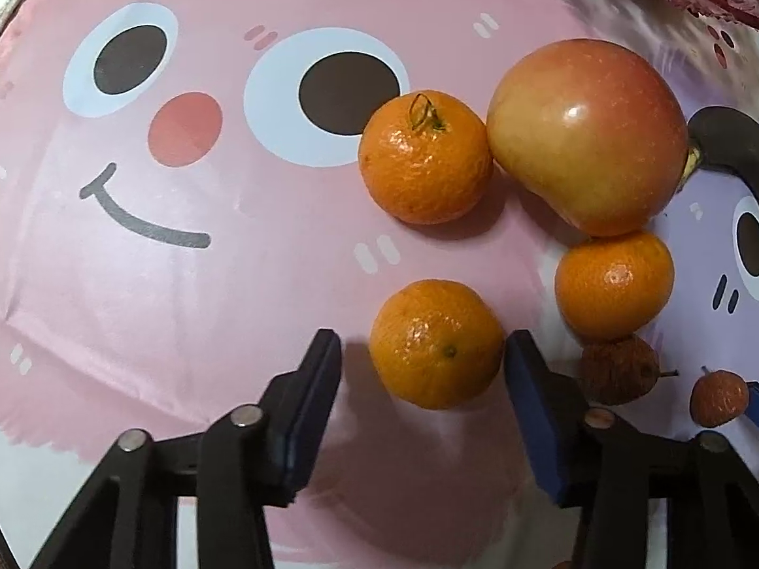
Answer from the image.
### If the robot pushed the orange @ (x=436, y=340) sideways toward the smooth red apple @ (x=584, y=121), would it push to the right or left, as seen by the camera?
right

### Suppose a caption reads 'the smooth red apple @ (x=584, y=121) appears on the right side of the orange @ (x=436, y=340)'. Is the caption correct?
yes

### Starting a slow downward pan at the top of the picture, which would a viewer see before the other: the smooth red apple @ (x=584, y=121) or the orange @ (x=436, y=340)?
the smooth red apple

